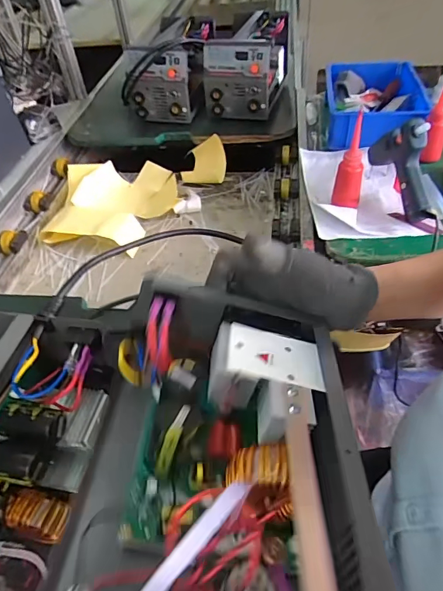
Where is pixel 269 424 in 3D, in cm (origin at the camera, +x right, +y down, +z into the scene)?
(3.3, 8.8, 29.0)

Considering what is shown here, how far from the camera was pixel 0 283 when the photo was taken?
0.811 m

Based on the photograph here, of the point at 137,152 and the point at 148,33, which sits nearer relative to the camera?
the point at 137,152

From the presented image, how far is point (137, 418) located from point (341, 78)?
100.4 centimetres

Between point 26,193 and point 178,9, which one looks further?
point 178,9

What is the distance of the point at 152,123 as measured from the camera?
1.096m

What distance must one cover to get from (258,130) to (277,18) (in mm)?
326

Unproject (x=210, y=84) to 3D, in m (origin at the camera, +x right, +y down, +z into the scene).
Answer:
(-0.029, -0.529, 1.050)

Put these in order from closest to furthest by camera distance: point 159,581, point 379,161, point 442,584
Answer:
1. point 159,581
2. point 442,584
3. point 379,161

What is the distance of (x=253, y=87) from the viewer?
1.005 meters

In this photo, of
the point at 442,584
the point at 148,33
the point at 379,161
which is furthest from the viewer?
the point at 148,33

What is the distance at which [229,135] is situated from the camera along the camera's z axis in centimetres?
103.3

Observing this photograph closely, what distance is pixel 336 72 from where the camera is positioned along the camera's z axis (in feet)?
3.398

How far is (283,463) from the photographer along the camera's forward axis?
0.273m

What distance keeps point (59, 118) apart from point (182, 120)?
1.154 ft

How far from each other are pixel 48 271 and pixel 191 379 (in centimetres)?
65.5

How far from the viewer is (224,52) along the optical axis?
98.5cm

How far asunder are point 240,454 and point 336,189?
57.8cm

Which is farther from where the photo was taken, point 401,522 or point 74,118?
point 74,118

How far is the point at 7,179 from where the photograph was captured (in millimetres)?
971

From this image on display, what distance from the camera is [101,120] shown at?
118.9cm

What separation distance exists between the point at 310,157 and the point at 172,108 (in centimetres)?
39.8

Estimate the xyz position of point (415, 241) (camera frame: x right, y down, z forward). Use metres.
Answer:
(0.317, -0.089, 0.690)
